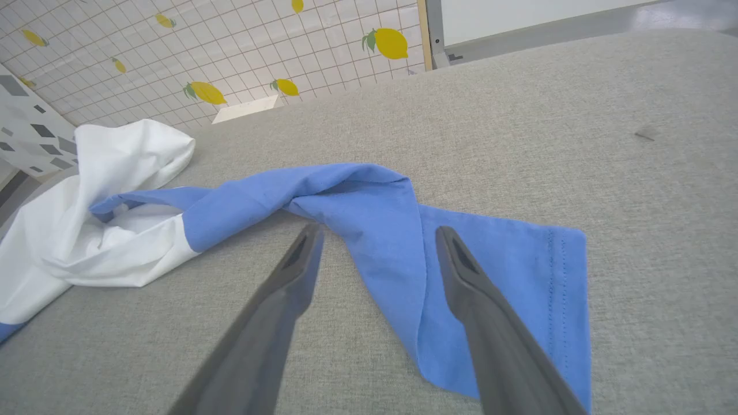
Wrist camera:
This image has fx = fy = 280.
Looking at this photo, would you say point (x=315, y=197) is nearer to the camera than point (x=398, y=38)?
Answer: Yes.
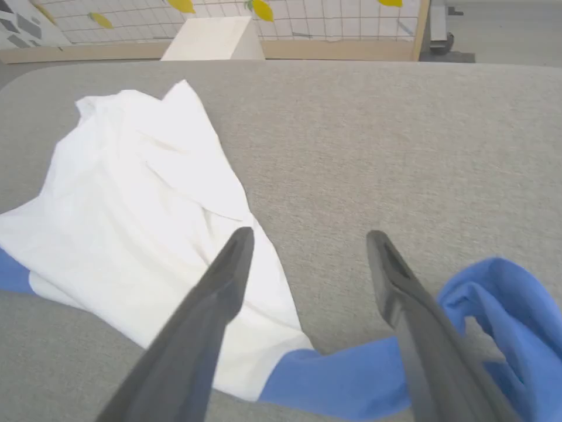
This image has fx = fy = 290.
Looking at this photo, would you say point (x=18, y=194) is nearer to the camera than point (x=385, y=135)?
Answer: No.
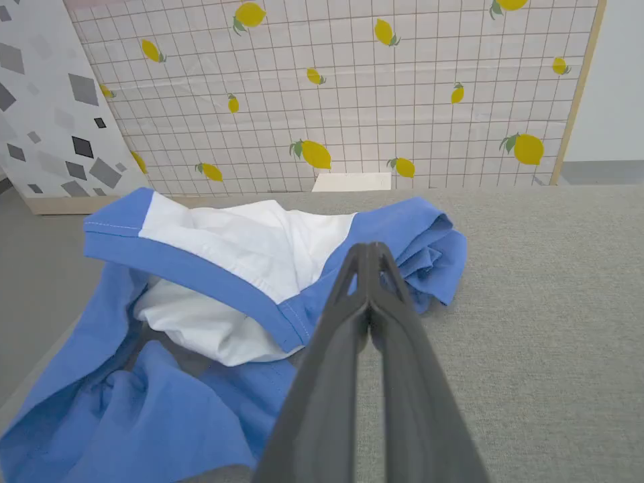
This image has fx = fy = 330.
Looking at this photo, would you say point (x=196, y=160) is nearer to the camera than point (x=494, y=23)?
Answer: No.
